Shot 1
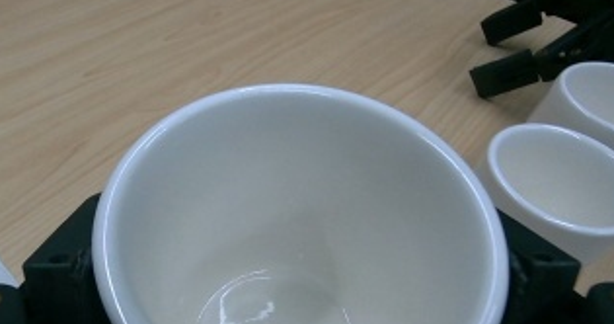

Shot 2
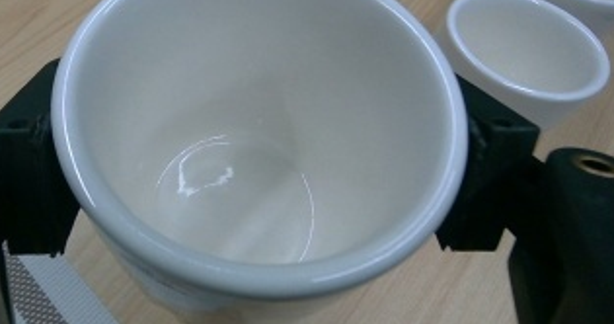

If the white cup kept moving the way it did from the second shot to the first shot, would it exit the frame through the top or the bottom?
the bottom
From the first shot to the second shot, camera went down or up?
down
